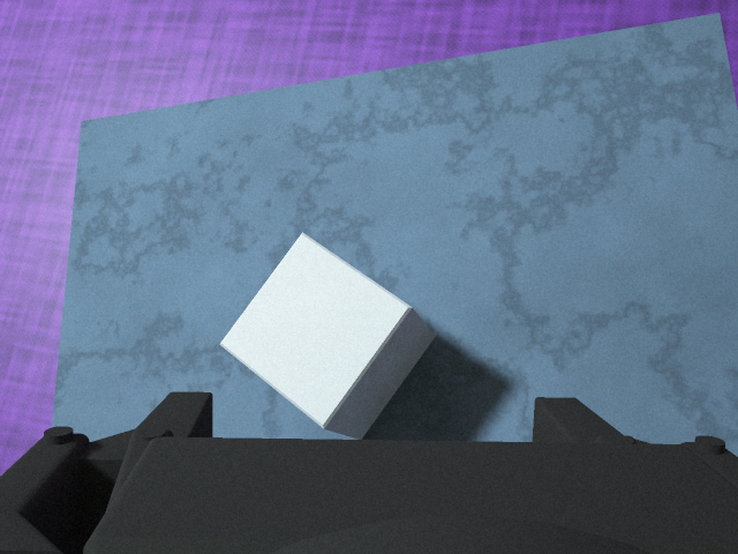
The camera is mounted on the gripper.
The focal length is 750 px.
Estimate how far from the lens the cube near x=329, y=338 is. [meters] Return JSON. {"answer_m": 0.228}
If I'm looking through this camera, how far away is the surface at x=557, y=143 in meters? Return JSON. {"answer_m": 0.275}
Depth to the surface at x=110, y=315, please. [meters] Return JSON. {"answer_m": 0.302}
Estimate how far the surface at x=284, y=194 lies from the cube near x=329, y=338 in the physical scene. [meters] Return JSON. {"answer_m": 0.089}
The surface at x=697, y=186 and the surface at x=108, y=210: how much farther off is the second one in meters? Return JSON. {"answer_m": 0.058}
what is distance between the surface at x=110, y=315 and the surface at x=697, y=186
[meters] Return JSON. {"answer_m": 0.227}
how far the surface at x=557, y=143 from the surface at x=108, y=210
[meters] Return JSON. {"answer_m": 0.186}
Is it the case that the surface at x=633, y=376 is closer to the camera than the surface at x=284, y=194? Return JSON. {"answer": true}
